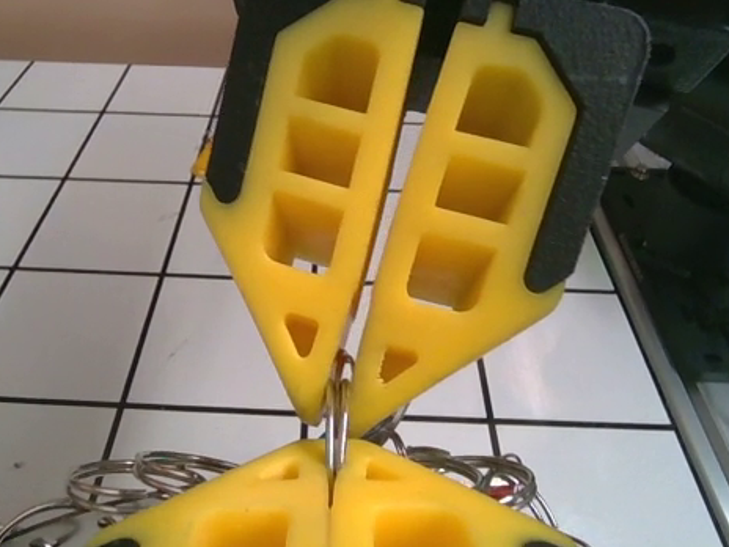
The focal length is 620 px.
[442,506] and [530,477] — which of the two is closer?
[442,506]

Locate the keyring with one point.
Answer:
(337,426)

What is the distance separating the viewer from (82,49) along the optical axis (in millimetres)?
648

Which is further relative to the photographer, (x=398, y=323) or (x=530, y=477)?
(x=530, y=477)

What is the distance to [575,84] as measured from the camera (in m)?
0.086

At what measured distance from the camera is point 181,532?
6.7 centimetres

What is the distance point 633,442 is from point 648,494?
1.13 inches

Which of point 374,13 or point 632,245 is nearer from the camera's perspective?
point 374,13

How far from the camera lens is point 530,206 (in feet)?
0.290

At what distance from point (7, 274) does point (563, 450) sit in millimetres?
355

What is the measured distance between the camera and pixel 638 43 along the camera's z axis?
86mm

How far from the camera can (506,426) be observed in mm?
342

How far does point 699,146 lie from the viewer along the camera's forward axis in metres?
0.348

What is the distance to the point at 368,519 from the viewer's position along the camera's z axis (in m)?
0.071

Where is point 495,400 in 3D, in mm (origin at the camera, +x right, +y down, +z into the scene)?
(72, 70, 353)

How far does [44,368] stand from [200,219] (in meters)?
0.151

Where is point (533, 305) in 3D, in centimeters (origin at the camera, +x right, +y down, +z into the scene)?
(2.4, 0.4, 9.0)

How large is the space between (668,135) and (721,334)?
0.126m
